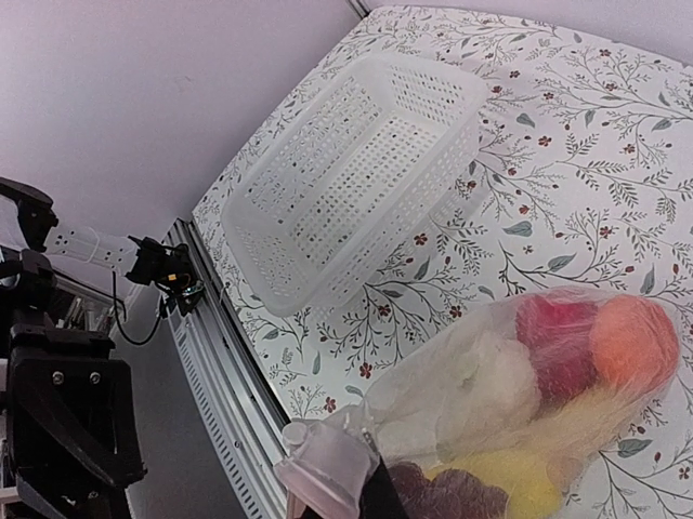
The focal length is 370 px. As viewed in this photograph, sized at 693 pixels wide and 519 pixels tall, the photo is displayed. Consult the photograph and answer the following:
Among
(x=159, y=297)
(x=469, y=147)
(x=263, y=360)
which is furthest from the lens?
(x=159, y=297)

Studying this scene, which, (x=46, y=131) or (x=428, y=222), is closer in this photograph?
(x=428, y=222)

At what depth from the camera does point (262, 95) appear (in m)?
0.840

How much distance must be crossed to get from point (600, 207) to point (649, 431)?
9.08 inches

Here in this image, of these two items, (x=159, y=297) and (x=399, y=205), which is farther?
(x=159, y=297)

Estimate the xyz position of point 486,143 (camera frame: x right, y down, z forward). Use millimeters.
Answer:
(181, -148, 442)

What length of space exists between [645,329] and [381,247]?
283 mm

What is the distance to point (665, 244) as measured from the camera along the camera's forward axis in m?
0.270

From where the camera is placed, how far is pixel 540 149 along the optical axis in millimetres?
393

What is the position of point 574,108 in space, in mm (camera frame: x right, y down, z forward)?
(289, -189, 384)

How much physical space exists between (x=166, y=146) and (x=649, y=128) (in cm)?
90.9

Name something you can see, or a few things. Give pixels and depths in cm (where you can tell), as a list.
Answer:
- red pepper (552, 330)
- orange fruit (633, 344): 21.8 cm
- table (563, 142): 37.8 cm
- cauliflower (493, 383)
- white perforated basket (357, 184): 54.2 cm

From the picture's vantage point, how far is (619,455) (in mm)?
227

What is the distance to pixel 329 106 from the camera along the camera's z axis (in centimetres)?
52.7

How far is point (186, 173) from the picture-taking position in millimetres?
833

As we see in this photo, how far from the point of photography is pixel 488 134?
446 millimetres

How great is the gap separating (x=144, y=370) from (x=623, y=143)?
3.043 ft

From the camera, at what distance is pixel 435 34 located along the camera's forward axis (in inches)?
23.74
